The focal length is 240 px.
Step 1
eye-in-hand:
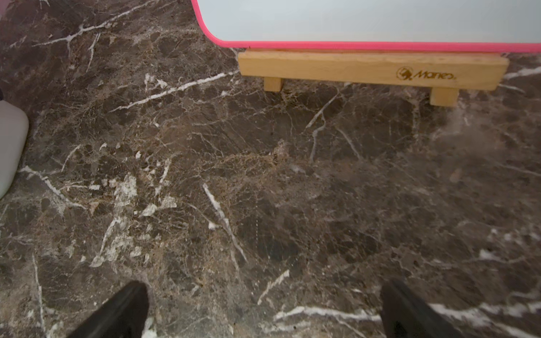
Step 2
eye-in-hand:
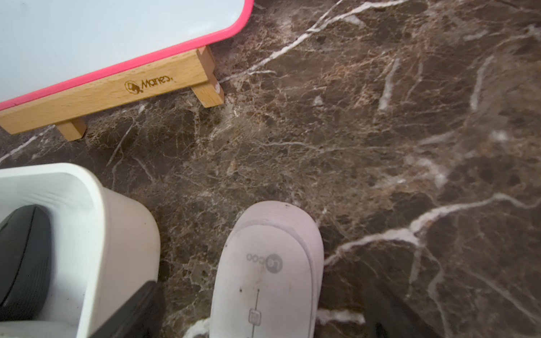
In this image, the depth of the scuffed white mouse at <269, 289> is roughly 130 millimetres.
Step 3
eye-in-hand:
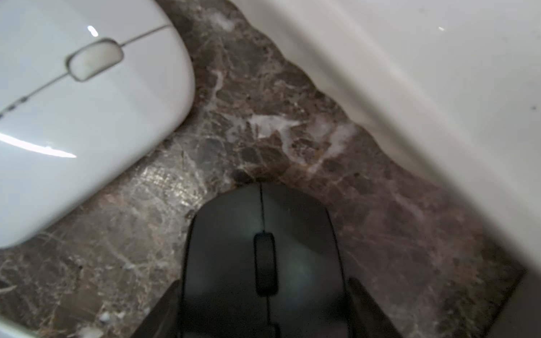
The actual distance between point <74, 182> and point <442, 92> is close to 139 millimetres.
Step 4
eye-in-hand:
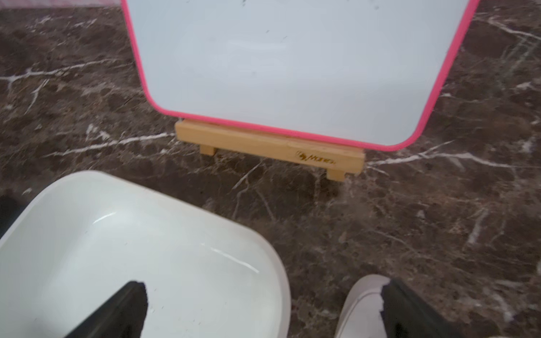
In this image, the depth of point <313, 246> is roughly 250 millimetres.
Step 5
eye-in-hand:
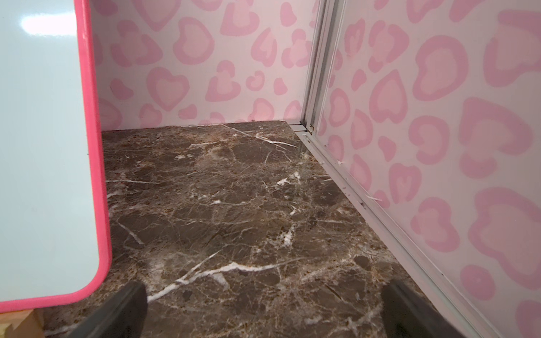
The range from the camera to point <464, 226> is 295 millimetres.
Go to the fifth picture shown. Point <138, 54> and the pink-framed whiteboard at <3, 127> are 323 millimetres apart.
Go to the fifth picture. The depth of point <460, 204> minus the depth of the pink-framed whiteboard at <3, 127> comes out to 173 millimetres.
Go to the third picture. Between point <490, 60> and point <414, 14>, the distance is 35 millimetres.
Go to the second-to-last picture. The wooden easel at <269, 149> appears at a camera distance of 239 millimetres.
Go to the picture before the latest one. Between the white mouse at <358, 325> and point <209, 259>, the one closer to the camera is the white mouse at <358, 325>.
